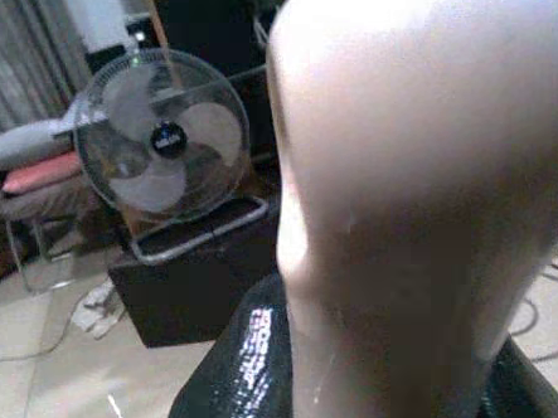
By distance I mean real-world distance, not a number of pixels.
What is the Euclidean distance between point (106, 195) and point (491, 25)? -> 1.42 metres
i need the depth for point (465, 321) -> 0.06 metres
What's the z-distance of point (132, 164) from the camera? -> 1.37 metres
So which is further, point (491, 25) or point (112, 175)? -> point (112, 175)
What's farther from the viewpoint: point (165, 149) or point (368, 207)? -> point (165, 149)
